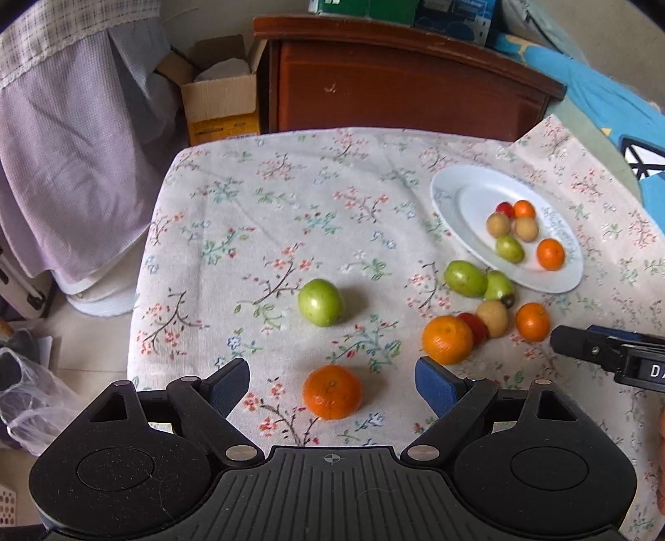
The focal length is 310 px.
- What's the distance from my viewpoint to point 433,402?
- about 11.5 centimeters
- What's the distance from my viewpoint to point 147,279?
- about 21.7 centimeters
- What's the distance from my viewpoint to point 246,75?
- about 39.4 centimeters
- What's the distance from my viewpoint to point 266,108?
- about 47.6 centimeters
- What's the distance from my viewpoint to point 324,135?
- about 37.1 centimeters
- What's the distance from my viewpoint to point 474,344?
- about 20.5 centimeters
